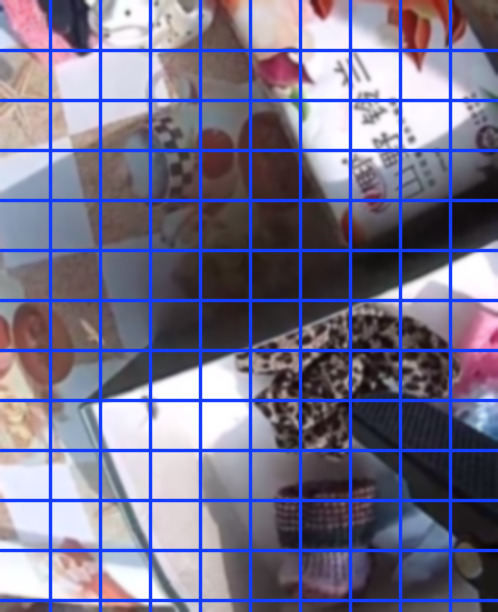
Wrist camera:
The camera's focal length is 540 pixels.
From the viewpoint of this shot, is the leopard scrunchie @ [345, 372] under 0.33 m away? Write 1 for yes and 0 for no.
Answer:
1
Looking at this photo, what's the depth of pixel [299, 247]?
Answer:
0.281 m.
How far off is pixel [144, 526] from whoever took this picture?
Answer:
0.226 m.
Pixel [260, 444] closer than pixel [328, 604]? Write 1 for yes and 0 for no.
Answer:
0
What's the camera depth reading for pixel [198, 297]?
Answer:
0.293 m.
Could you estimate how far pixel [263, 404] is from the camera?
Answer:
0.261 m.
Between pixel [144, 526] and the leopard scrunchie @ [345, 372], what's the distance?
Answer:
0.115 m.
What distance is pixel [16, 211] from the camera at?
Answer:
0.294 m.
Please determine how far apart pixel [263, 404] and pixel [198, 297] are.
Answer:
0.071 m.
